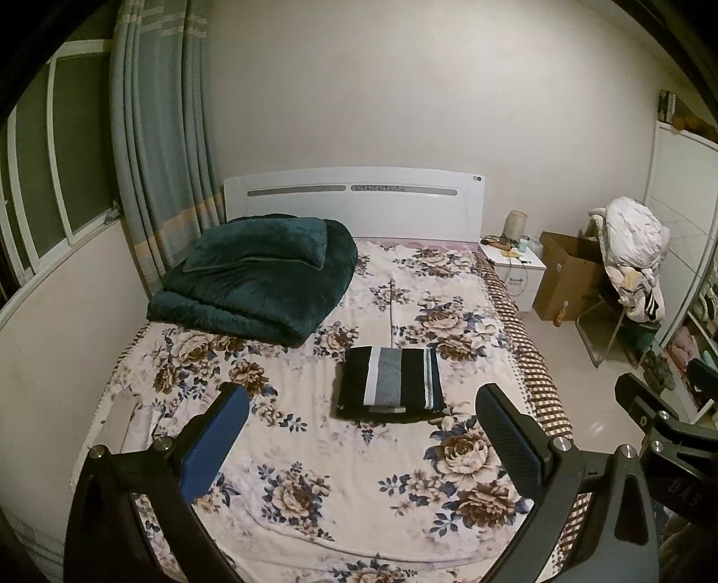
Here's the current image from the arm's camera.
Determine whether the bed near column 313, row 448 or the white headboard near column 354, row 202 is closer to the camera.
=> Checking the bed near column 313, row 448 against the white headboard near column 354, row 202, the one with less depth is the bed.
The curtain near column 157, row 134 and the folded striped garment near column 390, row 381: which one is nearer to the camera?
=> Of the curtain near column 157, row 134 and the folded striped garment near column 390, row 381, the one in front from the camera's view is the folded striped garment.
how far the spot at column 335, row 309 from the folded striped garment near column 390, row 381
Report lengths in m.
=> From the spot at column 335, row 309 to the folded striped garment near column 390, row 381 it is 0.50 m.
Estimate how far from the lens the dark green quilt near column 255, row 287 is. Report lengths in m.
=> From the lens, the dark green quilt near column 255, row 287 is about 1.01 m away.
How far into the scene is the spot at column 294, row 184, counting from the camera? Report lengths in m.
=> In this image, the depth of the spot at column 294, row 184 is roughly 1.67 m.
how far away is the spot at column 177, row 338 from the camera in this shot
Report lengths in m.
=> The spot at column 177, row 338 sits 0.97 m from the camera.
